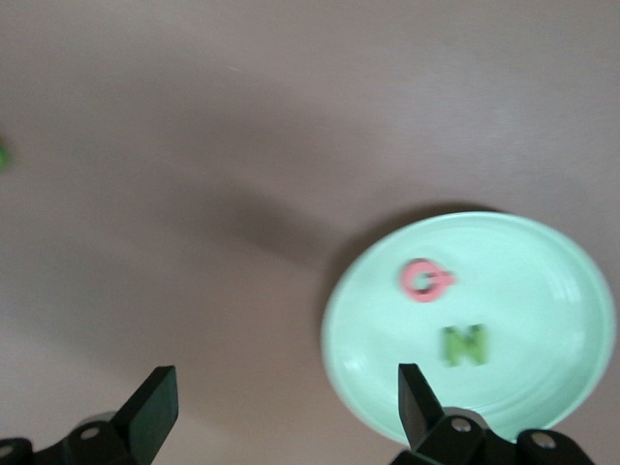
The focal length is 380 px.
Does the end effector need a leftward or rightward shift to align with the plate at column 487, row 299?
The plate? right.
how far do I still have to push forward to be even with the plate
112 millimeters ahead.
